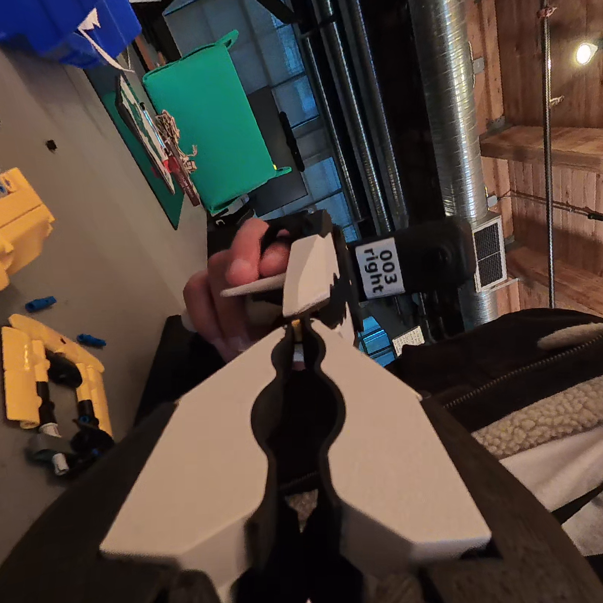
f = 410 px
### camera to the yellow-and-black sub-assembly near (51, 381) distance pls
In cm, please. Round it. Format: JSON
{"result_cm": 21}

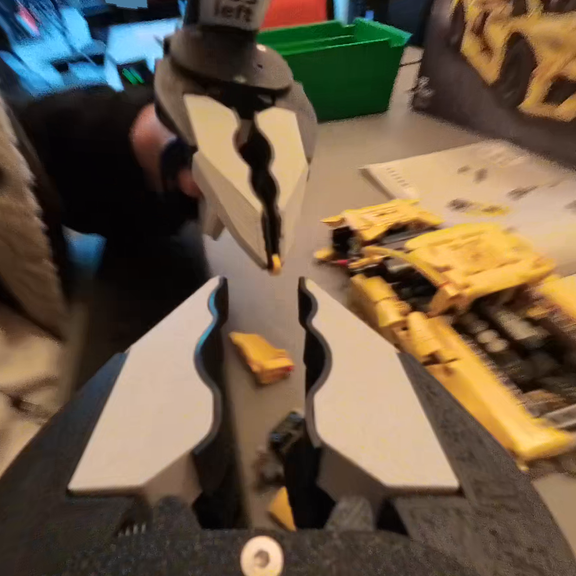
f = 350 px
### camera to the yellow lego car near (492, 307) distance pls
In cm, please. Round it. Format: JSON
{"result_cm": 22}

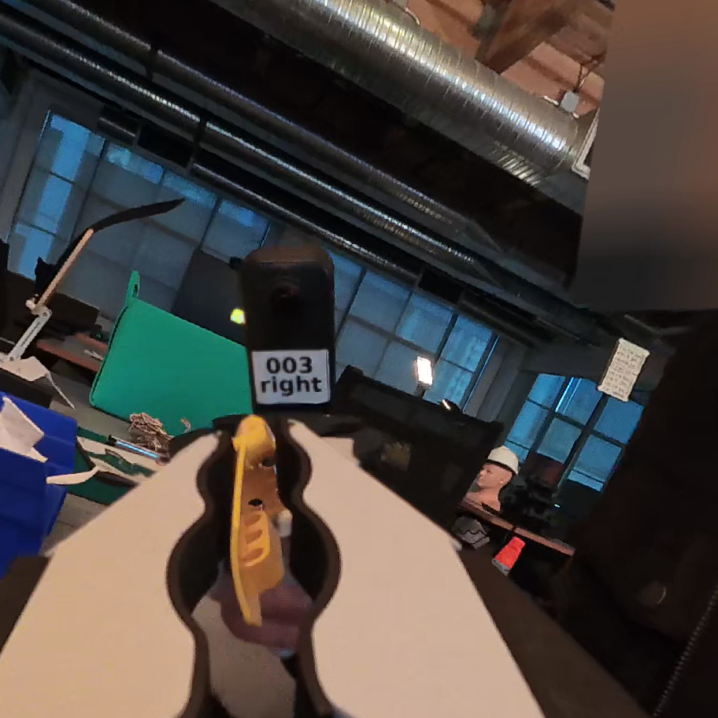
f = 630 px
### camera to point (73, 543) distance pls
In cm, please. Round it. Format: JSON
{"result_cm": 9}

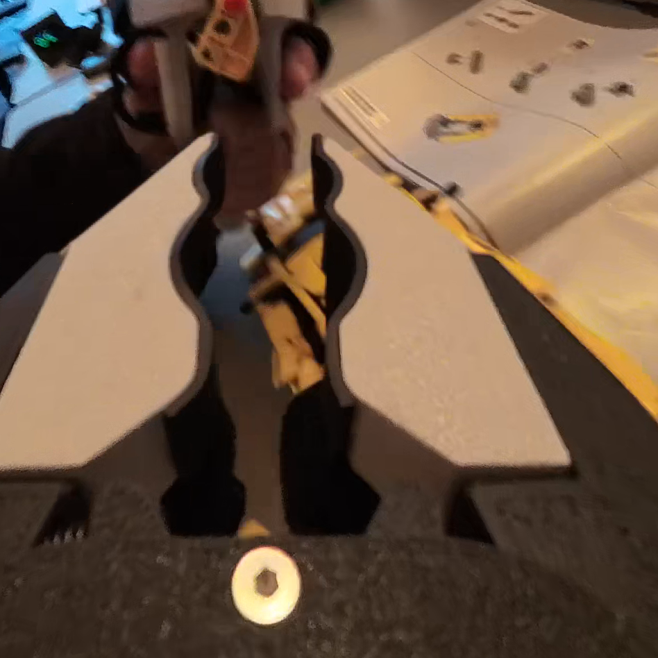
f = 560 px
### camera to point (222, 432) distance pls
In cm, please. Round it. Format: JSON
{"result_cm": 32}

